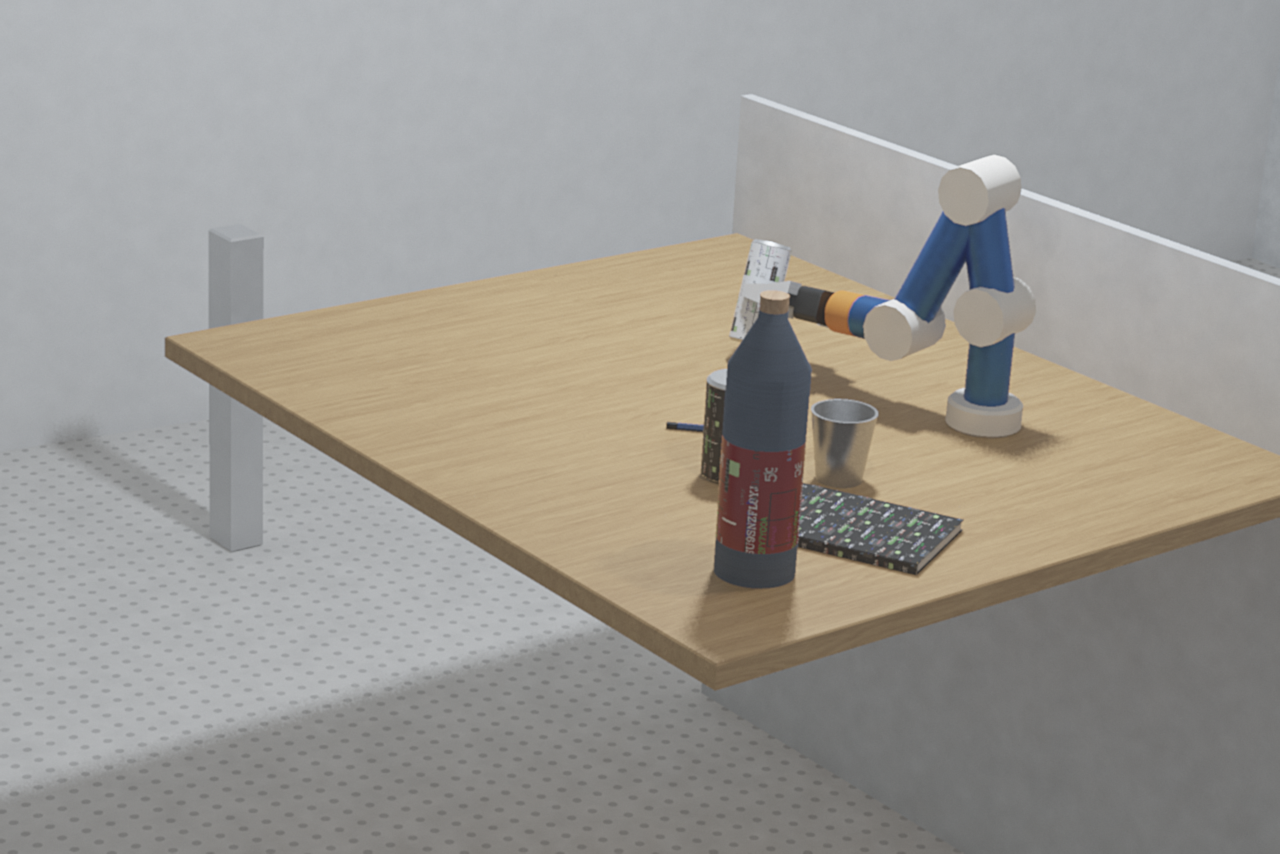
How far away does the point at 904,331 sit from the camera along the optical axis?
3313 millimetres

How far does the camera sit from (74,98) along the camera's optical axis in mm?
4998

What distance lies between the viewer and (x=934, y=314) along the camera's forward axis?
3.33 meters

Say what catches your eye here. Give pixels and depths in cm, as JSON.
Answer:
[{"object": "bottle", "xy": [763, 452], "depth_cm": 282.0}]

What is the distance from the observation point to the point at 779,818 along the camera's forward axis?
399.1 centimetres

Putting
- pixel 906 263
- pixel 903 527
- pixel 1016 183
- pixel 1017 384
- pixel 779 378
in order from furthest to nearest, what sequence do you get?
pixel 906 263
pixel 1017 384
pixel 1016 183
pixel 903 527
pixel 779 378

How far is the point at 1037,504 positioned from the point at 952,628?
746 millimetres

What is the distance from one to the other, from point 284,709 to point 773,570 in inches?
61.09

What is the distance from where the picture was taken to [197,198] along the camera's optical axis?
5.20 metres

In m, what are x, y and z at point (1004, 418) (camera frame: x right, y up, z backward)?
(0.443, 0.010, -3.318)

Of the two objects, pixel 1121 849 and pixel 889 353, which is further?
pixel 1121 849

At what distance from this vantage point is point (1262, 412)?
3.33 meters

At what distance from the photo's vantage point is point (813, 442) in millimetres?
3155

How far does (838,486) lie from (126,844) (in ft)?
4.17

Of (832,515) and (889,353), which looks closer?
(832,515)

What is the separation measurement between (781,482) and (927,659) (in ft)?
3.74

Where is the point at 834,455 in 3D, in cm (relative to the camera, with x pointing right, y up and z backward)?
(22.3, -3.3, -313.2)

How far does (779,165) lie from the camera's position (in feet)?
13.03
